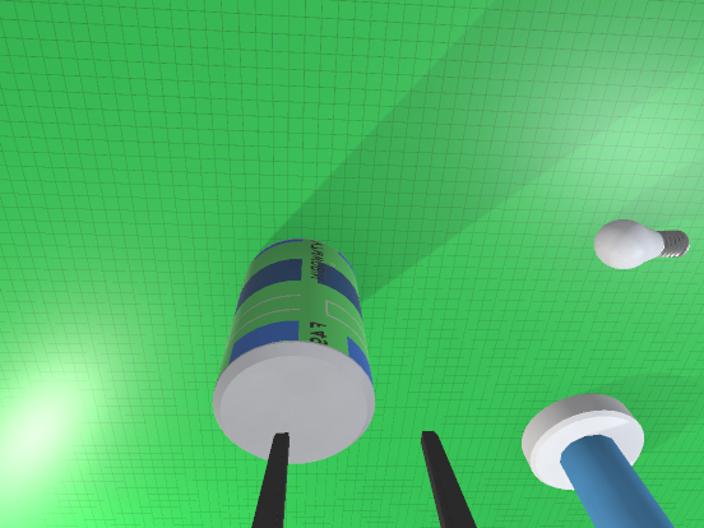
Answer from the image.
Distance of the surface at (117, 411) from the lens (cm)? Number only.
34.4

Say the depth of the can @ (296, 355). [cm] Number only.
19.2

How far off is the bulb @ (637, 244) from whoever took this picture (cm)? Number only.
27.3

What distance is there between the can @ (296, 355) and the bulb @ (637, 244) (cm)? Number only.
21.2

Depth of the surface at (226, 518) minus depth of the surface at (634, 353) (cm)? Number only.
6.0

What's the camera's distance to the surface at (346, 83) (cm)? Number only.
24.5

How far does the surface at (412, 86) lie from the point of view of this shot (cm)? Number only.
24.8

